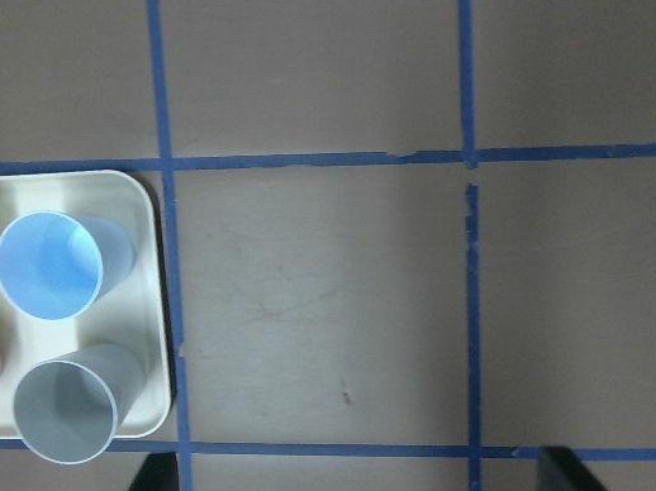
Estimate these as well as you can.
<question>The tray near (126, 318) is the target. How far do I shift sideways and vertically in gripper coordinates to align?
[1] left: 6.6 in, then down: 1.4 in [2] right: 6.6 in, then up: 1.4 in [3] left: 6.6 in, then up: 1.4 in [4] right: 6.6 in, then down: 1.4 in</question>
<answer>1</answer>
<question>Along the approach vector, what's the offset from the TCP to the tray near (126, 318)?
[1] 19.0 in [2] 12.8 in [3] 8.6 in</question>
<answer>2</answer>
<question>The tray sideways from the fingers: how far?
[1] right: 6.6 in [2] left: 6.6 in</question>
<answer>2</answer>
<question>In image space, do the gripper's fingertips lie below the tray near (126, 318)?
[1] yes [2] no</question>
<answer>1</answer>
